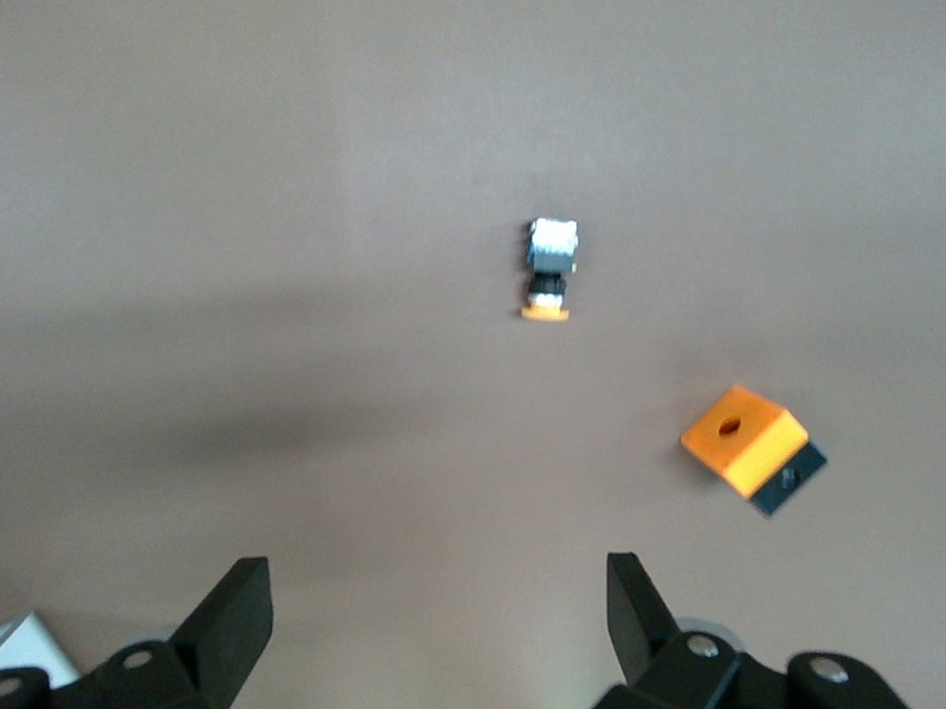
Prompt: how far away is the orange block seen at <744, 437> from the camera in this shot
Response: 46.5 cm

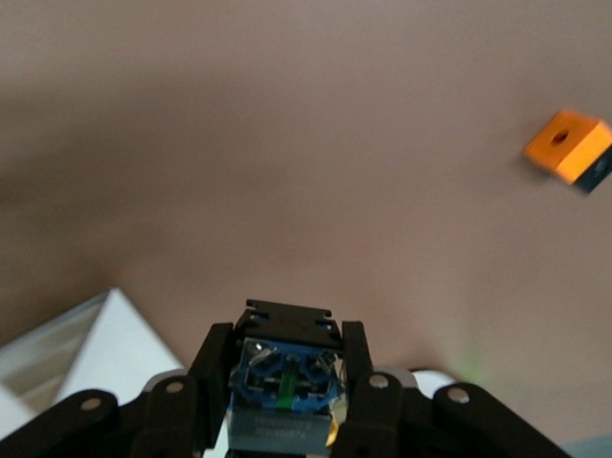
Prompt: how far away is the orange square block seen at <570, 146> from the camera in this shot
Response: 54.1 cm

